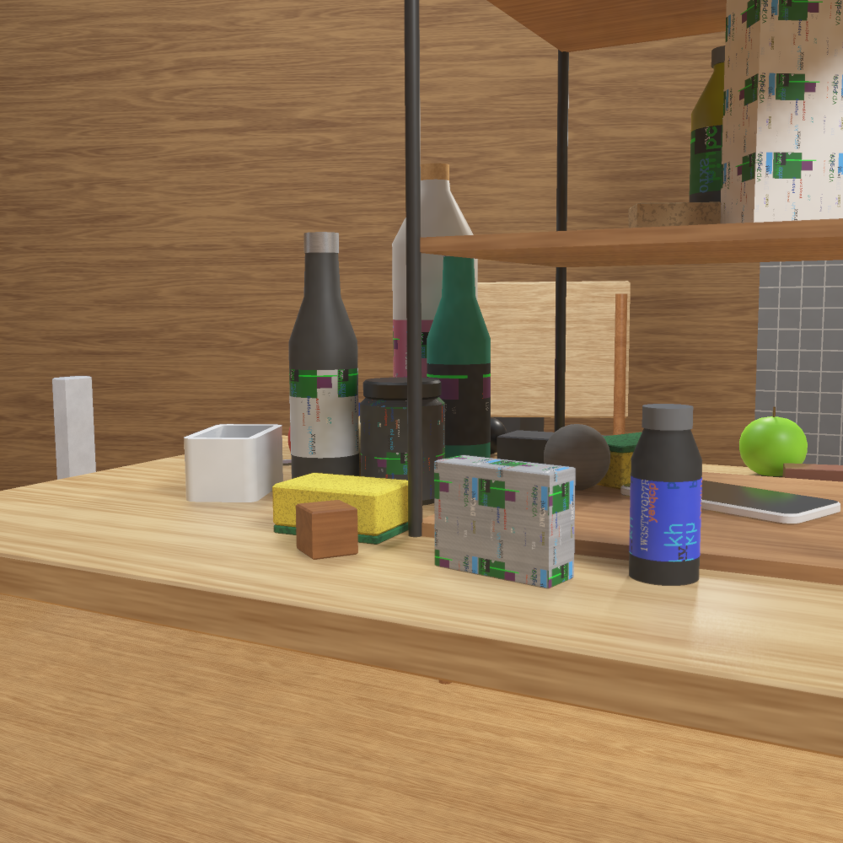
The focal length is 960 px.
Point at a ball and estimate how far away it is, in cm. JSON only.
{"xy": [579, 453], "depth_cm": 79.8}
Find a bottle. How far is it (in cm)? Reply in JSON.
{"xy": [323, 369], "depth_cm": 81.4}
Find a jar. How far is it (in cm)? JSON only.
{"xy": [392, 431], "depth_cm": 79.9}
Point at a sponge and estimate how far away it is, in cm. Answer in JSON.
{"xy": [359, 492], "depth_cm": 68.5}
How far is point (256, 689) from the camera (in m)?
2.009
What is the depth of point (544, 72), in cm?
336.2
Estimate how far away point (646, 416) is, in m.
0.582
